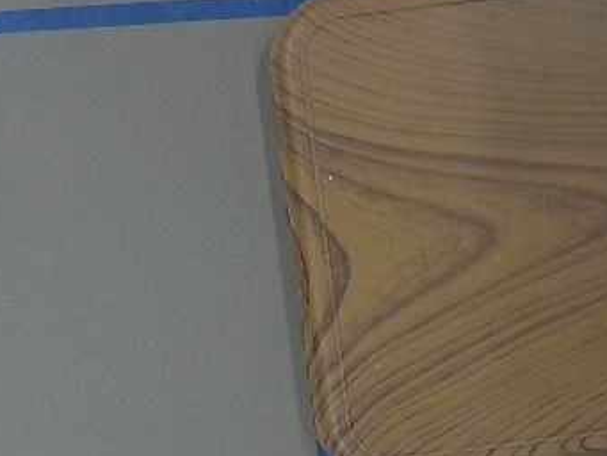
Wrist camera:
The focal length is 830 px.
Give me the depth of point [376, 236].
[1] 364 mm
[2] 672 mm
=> 1
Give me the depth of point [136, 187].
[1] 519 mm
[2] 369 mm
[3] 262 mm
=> 2
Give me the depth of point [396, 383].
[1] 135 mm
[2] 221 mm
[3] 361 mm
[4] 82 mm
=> 3
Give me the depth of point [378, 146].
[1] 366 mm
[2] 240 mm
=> 1
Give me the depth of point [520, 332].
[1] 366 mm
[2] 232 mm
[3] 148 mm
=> 1
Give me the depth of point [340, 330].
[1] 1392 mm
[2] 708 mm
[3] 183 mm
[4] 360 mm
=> 4
